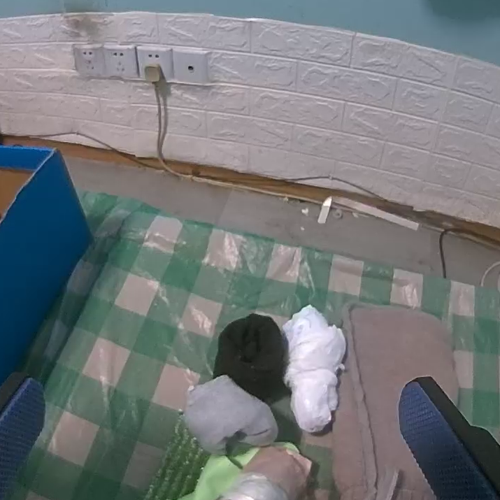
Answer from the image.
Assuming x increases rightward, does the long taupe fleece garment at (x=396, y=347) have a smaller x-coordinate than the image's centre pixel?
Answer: no
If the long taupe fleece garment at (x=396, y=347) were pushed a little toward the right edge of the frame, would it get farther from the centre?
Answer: yes
